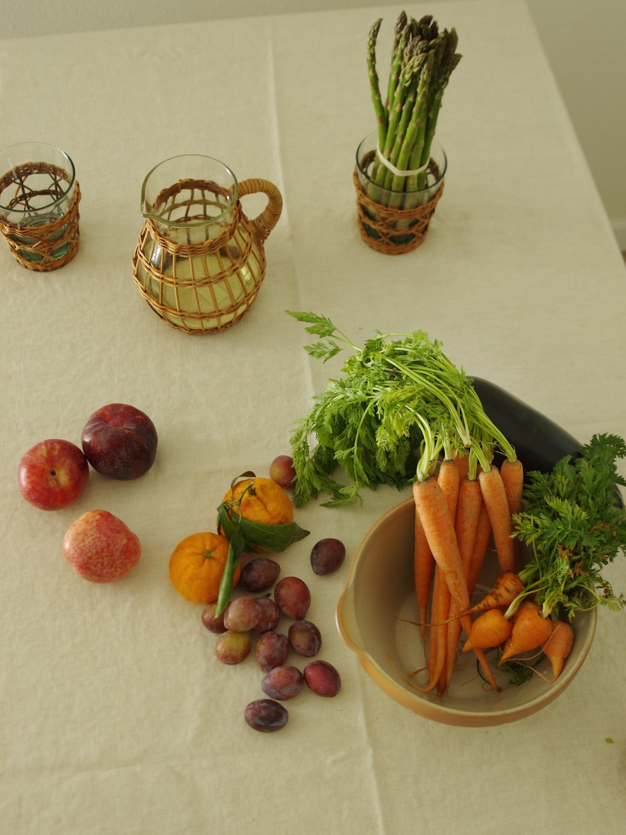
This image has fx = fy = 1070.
1. Jaw opening for the bundle of asparagus near (x=410, y=98)?
approx. 0.071 m
2. What distance is the bundle of asparagus near (x=410, y=98) from the camera at?
approx. 1.094 m
3. How far does the camera sit from the dark purple eggplant near (x=526, y=428)?
approx. 1.037 m
